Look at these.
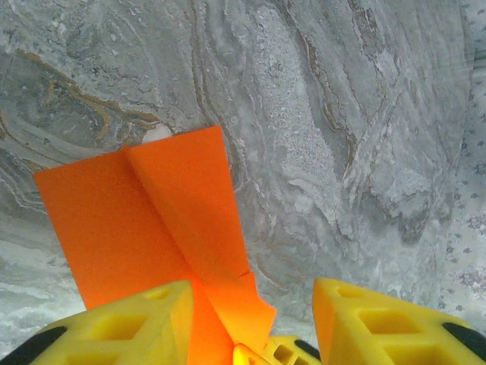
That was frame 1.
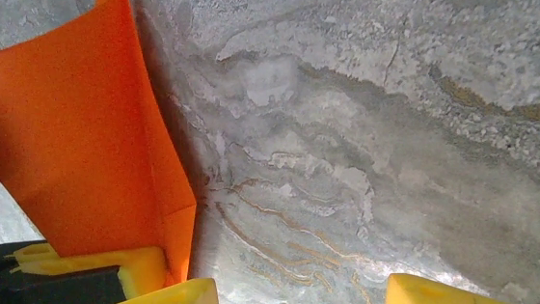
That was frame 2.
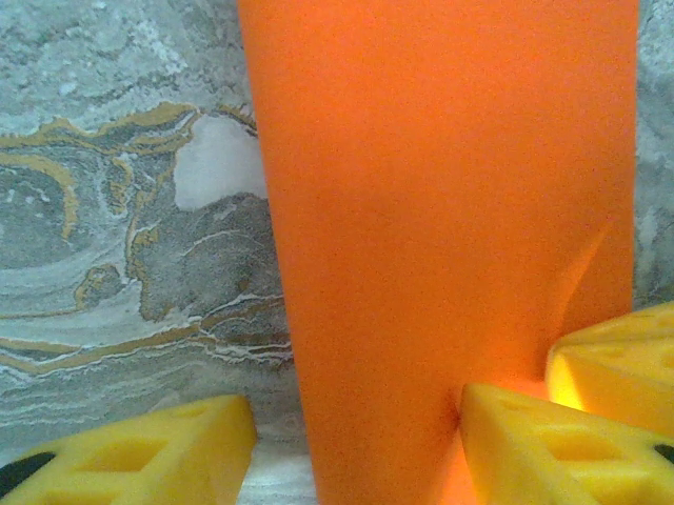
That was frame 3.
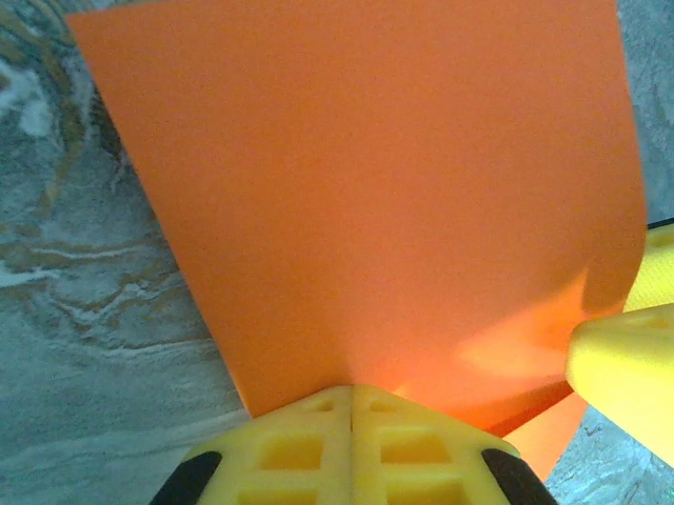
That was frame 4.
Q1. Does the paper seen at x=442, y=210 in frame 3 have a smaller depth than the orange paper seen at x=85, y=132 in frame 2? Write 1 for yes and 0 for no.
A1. 1

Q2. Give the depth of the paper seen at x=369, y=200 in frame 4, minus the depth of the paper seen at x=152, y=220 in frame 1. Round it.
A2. -8 cm

